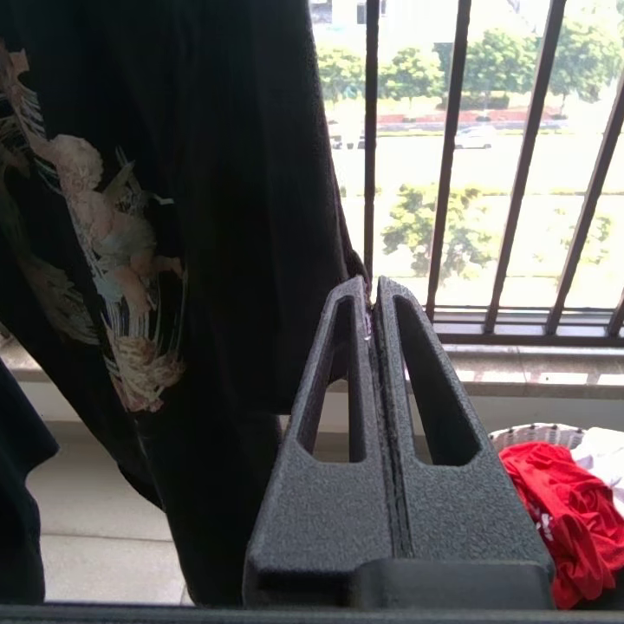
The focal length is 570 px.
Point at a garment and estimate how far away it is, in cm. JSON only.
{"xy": [563, 495], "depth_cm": 80.4}
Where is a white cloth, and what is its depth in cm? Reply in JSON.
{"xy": [614, 453], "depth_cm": 90.3}
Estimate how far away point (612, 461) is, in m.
0.895
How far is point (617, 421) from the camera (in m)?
1.190
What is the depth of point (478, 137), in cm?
91.3
